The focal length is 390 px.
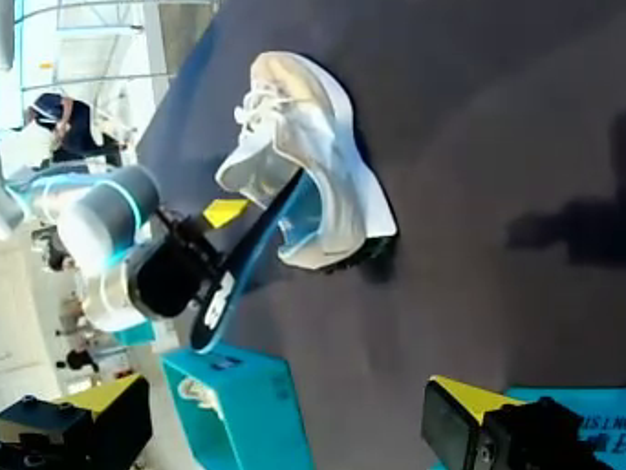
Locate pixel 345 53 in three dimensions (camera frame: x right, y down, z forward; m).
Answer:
(0.040, -0.212, 0.418)

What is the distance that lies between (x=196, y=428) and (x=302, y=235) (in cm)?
71.3

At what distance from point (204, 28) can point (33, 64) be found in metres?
2.265

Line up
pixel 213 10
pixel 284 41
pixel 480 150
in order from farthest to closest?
pixel 213 10, pixel 284 41, pixel 480 150

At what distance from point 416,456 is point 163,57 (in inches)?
128.86

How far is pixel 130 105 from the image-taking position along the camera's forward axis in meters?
3.208

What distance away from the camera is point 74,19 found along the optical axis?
2657 mm

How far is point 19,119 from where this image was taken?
61.27 inches

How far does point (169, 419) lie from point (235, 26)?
5706 millimetres

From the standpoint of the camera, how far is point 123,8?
9.232ft

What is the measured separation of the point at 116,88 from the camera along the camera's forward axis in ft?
11.901

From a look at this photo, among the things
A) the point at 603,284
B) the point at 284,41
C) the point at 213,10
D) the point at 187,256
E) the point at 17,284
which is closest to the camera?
the point at 603,284

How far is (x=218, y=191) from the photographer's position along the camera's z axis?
73.2 cm

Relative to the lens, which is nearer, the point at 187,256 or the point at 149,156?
the point at 187,256

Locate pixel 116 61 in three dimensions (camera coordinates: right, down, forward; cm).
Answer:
(-214.3, -193.9, 356.9)

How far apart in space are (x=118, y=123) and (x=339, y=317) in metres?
3.946

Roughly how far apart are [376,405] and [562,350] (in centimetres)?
27.7

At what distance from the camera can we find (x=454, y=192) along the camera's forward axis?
0.349 meters

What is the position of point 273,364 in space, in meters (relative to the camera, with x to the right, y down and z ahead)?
(-0.066, 0.225, 0.643)

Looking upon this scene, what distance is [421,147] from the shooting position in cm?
36.7

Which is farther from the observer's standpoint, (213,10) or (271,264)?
(213,10)

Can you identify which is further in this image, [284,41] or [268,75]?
[284,41]

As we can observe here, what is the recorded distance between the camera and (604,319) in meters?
0.245
